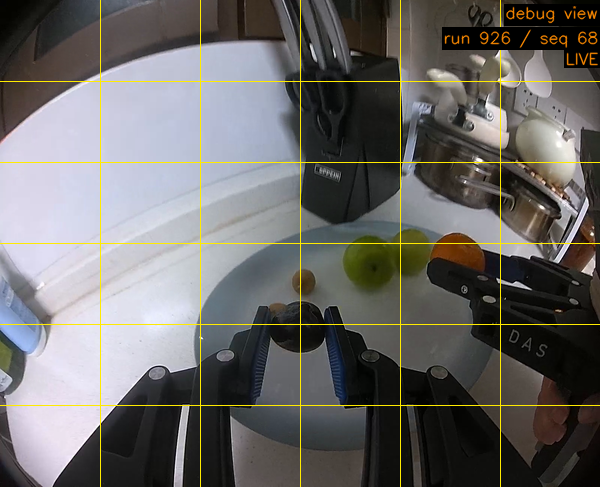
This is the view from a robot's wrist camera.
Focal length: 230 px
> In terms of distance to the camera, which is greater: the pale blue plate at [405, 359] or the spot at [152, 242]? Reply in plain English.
It's the spot at [152, 242].
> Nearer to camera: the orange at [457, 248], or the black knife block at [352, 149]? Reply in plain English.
the orange
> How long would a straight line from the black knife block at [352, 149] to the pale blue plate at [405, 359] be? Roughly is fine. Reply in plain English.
Estimated: 23 centimetres.
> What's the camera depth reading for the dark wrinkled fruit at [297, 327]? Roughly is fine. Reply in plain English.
It's 10 centimetres away.
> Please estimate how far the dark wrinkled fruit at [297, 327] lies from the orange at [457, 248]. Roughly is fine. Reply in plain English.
They're about 12 centimetres apart.
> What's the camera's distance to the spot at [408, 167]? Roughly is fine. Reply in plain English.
It's 43 centimetres away.
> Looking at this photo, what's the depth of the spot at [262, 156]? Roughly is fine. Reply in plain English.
It's 30 centimetres away.
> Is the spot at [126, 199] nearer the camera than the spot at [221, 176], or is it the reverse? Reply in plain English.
The spot at [126, 199], by the look of it.
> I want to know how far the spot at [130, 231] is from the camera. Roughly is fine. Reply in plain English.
About 23 centimetres from the camera.
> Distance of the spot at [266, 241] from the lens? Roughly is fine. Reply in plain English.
It's about 29 centimetres away.
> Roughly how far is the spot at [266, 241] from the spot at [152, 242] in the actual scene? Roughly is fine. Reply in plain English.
It comes to 15 centimetres.
